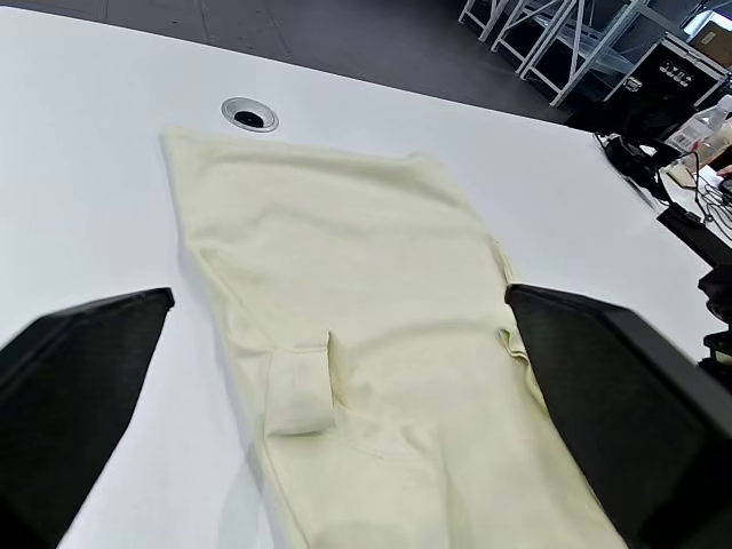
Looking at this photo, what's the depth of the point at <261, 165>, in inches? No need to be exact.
14in.
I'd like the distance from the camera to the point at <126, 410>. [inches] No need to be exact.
3in.
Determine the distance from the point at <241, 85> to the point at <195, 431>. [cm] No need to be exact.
40cm.
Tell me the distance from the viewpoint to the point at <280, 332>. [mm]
246mm.
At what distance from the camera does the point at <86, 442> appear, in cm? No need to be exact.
7cm.
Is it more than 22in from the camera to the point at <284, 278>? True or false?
False.
